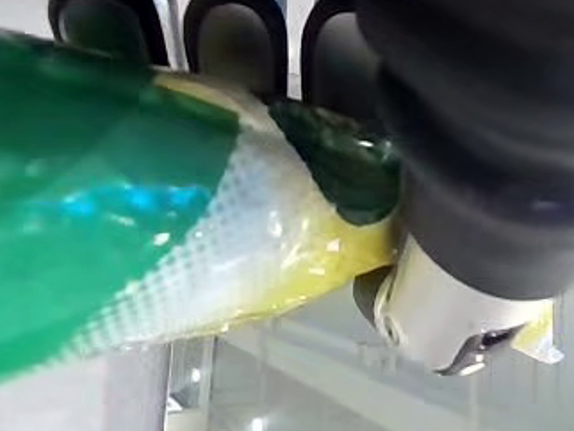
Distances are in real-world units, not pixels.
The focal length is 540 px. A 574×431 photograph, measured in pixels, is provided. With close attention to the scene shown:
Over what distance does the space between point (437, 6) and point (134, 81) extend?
0.117 ft

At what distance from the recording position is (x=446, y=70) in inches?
2.34

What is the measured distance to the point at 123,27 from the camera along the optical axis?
0.10m

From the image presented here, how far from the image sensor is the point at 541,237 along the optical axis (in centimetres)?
6.9

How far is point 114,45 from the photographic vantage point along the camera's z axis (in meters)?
0.10

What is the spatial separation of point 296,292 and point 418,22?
0.04 meters

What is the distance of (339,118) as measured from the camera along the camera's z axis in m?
0.09

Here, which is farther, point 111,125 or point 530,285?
point 530,285

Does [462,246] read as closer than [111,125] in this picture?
No

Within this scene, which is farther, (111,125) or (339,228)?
(339,228)

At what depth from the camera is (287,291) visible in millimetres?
77

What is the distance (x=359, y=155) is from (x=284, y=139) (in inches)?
0.62

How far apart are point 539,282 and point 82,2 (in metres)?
0.09

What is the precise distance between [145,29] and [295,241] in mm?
52

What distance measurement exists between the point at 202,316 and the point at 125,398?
0.36 meters

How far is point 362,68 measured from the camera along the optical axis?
0.304 ft

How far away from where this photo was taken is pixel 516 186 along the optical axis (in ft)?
0.21

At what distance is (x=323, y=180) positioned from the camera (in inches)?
3.03

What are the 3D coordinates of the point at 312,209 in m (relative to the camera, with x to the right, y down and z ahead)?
(0.004, -0.001, 0.074)

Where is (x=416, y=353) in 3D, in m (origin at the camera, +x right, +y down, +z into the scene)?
(0.025, 0.026, 0.102)

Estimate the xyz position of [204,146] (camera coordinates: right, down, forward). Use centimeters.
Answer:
(-1.0, -0.8, 6.3)
